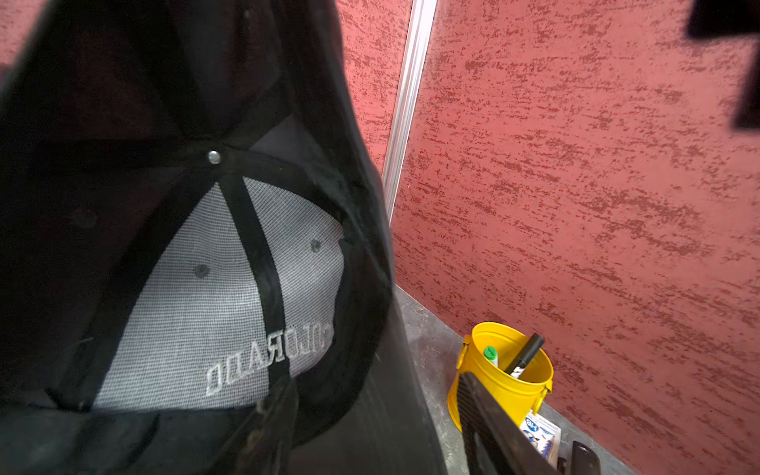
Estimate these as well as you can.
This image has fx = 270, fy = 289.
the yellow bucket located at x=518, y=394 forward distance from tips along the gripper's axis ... 129 mm
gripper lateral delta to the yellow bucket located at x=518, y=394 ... 159 mm to the right
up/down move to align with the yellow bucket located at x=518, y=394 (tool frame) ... 196 mm down
